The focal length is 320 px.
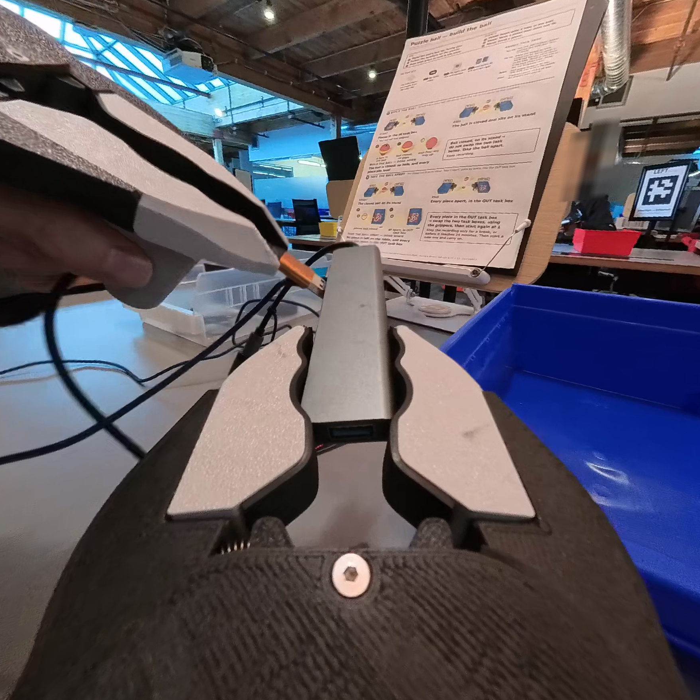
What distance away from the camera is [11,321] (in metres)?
0.161

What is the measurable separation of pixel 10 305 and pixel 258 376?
0.152m

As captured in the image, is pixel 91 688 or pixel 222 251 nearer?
pixel 91 688

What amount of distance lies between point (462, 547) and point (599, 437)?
0.936 ft

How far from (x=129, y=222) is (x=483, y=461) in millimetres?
131

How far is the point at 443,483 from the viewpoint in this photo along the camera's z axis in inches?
2.67

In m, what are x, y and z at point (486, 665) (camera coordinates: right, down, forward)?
(0.018, 0.041, 0.041)

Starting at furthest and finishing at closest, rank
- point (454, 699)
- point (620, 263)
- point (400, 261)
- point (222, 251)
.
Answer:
point (620, 263) → point (400, 261) → point (222, 251) → point (454, 699)

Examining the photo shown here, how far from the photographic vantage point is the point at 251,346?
0.330 meters

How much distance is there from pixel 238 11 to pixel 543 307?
647.1cm

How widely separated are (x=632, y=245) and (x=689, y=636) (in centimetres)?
179.6

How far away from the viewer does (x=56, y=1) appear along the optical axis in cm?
369.0

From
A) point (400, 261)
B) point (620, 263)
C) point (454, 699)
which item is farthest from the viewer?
point (620, 263)

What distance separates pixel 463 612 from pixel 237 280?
0.450 metres

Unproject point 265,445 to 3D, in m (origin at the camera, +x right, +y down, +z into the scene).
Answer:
(-0.020, 0.022, 0.076)

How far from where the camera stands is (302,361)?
0.104 metres

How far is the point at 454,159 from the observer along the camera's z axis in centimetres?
48.7

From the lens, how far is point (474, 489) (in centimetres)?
6.7

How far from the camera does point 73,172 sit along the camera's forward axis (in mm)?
95

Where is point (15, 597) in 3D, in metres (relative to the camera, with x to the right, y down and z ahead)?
(-0.160, 0.119, 0.155)

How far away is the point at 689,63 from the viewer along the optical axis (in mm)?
4763

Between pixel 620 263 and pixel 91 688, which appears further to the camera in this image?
pixel 620 263
